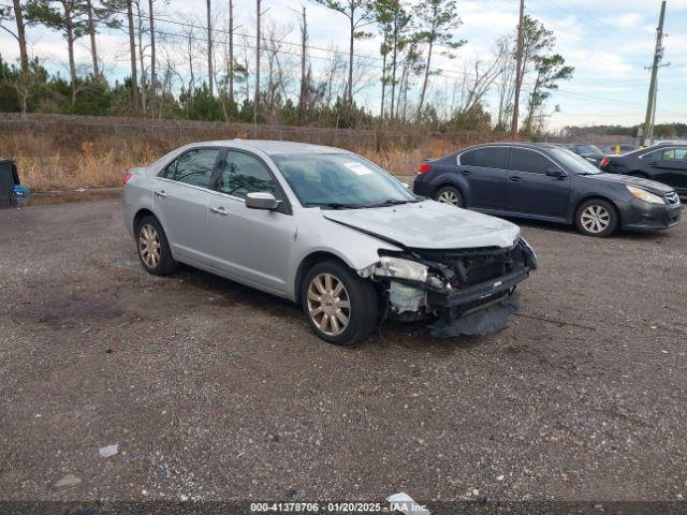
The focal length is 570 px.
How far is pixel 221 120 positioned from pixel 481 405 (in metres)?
32.5

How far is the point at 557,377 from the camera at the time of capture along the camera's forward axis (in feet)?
13.5

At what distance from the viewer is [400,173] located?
22.8 metres

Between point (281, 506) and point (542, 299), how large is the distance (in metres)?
4.10

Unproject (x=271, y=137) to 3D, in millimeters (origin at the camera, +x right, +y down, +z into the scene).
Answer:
(-3747, -6190, 29516)

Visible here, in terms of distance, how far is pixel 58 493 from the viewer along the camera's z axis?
278cm

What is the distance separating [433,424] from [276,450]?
3.16 ft

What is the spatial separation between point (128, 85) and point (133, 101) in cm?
244

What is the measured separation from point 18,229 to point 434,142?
81.1 feet

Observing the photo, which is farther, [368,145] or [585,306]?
[368,145]

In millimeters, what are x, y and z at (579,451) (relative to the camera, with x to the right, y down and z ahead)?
(1325, 1089, 3209)

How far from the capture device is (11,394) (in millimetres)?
3721

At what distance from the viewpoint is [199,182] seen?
230 inches

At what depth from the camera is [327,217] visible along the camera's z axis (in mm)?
4660

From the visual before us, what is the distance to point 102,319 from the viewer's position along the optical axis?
16.9 feet

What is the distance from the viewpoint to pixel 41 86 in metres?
26.9

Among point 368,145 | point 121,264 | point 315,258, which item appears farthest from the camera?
point 368,145

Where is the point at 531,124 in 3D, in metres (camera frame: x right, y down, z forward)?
(16.03, -11.28, 48.56)

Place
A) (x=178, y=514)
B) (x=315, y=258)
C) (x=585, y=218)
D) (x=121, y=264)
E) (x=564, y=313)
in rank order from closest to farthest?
(x=178, y=514) < (x=315, y=258) < (x=564, y=313) < (x=121, y=264) < (x=585, y=218)

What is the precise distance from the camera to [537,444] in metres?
3.27

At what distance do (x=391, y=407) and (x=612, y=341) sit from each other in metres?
2.30

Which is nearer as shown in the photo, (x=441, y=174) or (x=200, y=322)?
(x=200, y=322)
